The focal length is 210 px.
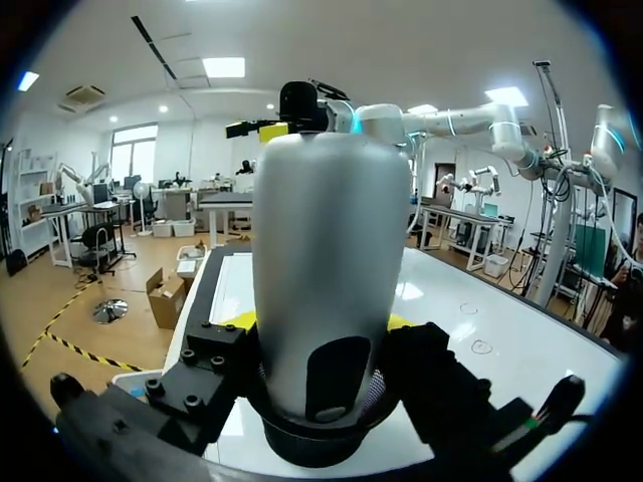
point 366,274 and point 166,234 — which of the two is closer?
point 366,274

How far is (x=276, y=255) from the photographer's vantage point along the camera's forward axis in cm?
6.5

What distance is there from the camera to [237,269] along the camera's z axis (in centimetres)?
42.1

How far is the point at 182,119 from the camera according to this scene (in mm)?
3793

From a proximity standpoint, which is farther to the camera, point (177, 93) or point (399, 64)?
point (177, 93)

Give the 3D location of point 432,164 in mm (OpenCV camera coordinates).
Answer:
(3257, -2066, 5376)

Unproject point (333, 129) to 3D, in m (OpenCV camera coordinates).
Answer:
(0.024, -0.219, 0.402)

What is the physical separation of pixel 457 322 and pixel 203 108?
502.9 centimetres

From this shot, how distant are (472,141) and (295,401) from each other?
6458 mm

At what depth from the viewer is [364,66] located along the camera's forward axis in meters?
2.184

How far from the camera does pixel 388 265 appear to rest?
6.8cm

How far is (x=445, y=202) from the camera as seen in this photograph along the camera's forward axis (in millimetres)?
5462

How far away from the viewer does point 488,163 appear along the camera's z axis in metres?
4.140

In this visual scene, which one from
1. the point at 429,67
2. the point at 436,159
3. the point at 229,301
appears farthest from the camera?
the point at 436,159

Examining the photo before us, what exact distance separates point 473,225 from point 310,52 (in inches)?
147.12

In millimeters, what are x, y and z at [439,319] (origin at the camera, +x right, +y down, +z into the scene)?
(189, 137, 283)

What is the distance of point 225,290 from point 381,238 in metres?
0.340

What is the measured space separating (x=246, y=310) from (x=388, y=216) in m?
0.283

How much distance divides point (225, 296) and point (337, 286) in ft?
1.019

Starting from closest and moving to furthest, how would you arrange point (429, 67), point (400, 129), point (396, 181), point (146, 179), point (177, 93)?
point (396, 181) → point (400, 129) → point (429, 67) → point (177, 93) → point (146, 179)

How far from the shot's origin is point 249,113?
4.093 metres

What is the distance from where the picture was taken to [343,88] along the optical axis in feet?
9.821

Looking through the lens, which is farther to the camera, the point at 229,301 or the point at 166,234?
the point at 166,234
